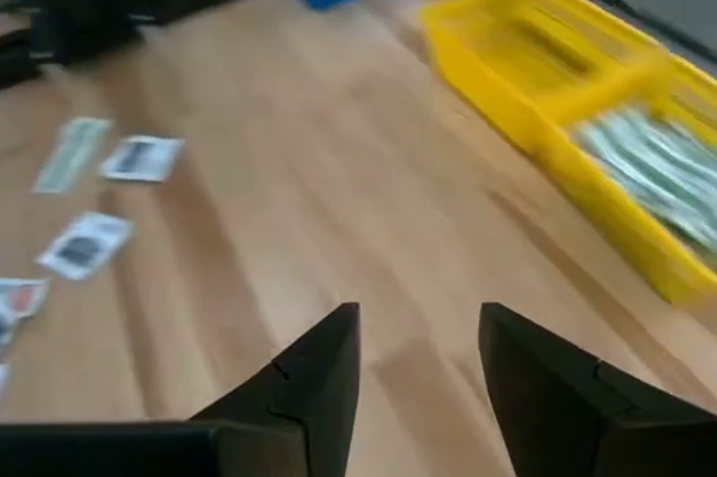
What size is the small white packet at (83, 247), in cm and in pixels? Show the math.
Physical span ≈ 5.6 cm
Edge pixels: (59, 272), (114, 217)
Span in the image = √((114 − 59)² + (272 − 217)²) = 78 px
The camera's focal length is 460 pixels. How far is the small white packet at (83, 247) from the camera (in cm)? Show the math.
Depth = focal length × physical span ÷ span in the image = 460 × 5.6 ÷ 78 = 33.0 cm
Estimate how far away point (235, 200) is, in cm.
36.3
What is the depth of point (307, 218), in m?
0.346
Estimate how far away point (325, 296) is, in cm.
30.7
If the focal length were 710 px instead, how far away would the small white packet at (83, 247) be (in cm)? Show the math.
Depth = focal length × physical span ÷ span in the image = 710 × 5.6 ÷ 78 = 51.0 cm
